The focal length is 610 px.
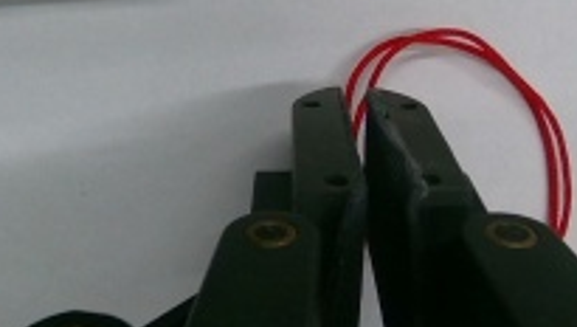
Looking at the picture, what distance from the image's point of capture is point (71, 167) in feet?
0.330

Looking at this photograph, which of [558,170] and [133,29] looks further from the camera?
[558,170]

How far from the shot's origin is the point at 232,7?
0.111 metres

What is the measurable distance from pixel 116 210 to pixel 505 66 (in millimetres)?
82

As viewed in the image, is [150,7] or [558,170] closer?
[150,7]

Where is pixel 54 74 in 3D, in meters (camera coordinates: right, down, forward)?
(-0.038, -0.015, 0.101)

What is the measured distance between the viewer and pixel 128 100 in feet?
0.341

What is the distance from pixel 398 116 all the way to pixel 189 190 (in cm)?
3.8

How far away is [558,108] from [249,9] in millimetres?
70

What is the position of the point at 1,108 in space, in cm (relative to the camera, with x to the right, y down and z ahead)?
(-4.6, -0.9, 9.8)

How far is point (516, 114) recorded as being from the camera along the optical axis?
0.126 meters

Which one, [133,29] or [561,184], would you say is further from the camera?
[561,184]

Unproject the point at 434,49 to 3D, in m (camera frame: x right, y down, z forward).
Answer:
(0.030, -0.023, 0.122)

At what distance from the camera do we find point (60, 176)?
0.328 ft

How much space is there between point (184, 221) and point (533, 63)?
81mm

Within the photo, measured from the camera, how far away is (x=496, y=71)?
126 millimetres

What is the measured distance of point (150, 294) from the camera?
0.102 meters

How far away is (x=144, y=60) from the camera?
0.346ft

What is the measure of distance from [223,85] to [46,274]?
1.67 inches

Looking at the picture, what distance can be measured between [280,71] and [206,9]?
1.7 centimetres

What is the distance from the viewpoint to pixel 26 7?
10.1cm
